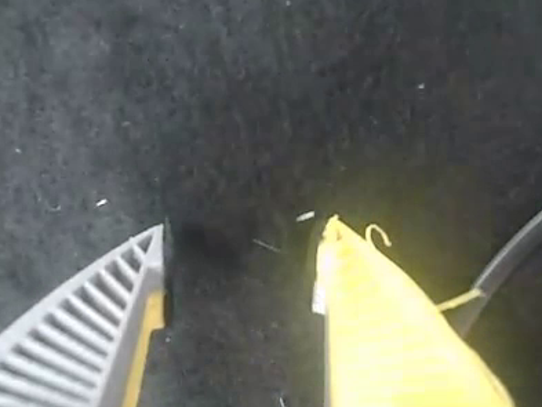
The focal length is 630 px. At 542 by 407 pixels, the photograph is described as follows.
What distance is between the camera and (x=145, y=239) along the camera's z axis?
11.5cm

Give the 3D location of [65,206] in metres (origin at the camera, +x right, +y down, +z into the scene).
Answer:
(-0.041, 0.001, 0.124)

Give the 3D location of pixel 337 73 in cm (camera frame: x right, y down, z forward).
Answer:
(1.3, -2.5, 12.0)

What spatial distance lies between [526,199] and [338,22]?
5.1cm

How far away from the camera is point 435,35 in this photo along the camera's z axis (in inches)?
4.73

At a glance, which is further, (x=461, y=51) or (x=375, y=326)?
(x=461, y=51)

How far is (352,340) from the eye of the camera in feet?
0.32

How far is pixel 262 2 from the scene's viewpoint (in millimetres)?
117

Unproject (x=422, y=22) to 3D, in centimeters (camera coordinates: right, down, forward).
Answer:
(2.9, -3.4, 11.9)

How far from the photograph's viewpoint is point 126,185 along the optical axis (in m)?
0.12

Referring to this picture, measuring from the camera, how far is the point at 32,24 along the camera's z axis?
11.5cm

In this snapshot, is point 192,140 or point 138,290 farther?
point 192,140

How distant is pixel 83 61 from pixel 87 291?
45 mm

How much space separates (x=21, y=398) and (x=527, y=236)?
9.9 centimetres

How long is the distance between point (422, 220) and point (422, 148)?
0.01 m

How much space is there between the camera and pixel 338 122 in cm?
12.3

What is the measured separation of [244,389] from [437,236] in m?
0.05

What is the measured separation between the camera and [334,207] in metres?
0.13

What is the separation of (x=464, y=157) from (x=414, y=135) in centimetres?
1.1

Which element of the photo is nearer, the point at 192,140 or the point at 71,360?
the point at 71,360

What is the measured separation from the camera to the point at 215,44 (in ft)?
0.39
